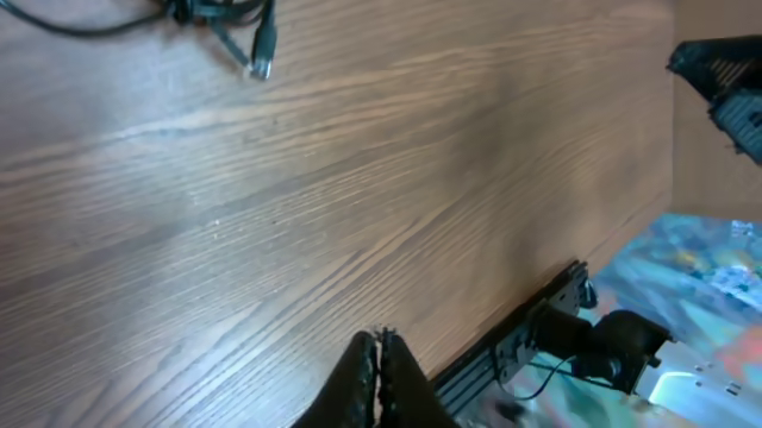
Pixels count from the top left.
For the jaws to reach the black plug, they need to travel 89 millimetres left, 66 millimetres up and 255 millimetres forward.
